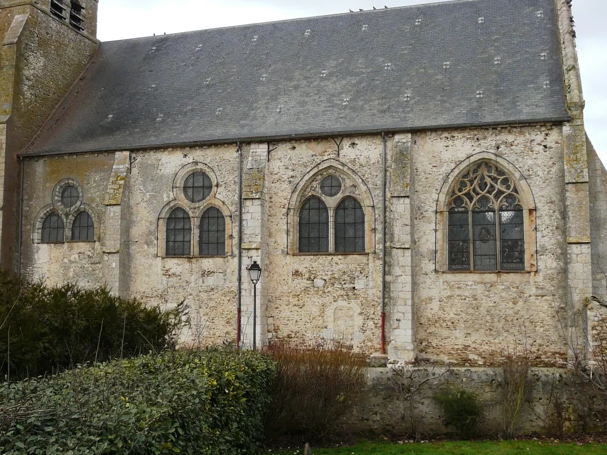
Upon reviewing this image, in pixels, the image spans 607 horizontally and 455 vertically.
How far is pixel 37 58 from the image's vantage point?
19.9 metres

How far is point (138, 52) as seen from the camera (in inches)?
868

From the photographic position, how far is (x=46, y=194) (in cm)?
1877

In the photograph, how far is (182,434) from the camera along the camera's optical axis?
18.3 ft

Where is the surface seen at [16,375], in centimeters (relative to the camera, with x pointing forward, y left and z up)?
(819, 359, -185)

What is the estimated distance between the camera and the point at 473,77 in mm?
16985

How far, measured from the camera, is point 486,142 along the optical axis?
15.8m

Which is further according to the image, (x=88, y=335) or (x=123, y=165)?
(x=123, y=165)

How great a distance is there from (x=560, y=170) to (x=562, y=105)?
4.93 ft

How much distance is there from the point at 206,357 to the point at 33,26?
15.4m

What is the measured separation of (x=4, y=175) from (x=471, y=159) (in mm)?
12663

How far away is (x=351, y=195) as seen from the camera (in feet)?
54.5

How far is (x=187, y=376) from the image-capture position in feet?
22.3

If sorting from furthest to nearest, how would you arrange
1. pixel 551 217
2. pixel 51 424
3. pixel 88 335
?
1. pixel 551 217
2. pixel 88 335
3. pixel 51 424

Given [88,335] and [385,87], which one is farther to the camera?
[385,87]

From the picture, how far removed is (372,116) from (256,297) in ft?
17.7

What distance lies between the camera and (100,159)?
1848 centimetres

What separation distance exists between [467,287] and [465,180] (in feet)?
8.29

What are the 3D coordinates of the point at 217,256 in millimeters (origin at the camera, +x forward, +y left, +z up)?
(17290, 2242, -762)

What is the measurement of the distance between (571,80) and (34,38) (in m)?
15.2

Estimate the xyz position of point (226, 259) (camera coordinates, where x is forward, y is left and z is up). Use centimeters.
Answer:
(1721, 200, -83)

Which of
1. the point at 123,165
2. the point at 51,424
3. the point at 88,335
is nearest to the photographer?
the point at 51,424

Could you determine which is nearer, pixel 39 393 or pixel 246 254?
pixel 39 393
